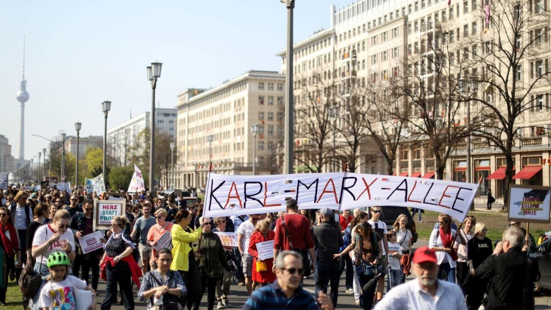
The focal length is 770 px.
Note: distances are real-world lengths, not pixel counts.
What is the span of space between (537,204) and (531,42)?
94.8 ft

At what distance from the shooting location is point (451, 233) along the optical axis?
42.3 ft

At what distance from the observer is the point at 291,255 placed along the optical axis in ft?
18.1

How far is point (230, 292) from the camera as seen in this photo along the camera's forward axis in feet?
52.1

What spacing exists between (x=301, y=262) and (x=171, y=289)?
3.33 m

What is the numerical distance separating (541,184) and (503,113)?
22.5 ft

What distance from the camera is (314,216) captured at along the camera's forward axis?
89.6ft

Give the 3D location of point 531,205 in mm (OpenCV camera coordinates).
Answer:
(4367, 862, 13094)

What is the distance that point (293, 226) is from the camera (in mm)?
11453

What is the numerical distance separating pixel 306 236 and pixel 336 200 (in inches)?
53.5

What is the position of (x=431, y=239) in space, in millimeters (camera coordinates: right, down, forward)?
(2618, 1411, 12891)

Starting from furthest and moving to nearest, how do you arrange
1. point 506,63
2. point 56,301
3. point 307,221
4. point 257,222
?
1. point 506,63
2. point 257,222
3. point 307,221
4. point 56,301

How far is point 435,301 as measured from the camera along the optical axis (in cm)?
564

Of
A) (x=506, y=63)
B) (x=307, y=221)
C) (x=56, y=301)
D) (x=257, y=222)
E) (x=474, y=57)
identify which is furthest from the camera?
(x=506, y=63)

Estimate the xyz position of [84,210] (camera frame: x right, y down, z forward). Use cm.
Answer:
(-369, 107, 1484)

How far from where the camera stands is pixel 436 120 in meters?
51.4

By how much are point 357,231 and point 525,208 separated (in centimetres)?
304

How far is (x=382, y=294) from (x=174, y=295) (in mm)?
5699

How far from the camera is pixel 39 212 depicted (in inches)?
519

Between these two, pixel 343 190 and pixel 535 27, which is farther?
pixel 535 27

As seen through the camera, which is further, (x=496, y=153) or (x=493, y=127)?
(x=496, y=153)

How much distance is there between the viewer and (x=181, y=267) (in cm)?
1152

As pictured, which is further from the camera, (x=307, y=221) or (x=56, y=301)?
(x=307, y=221)
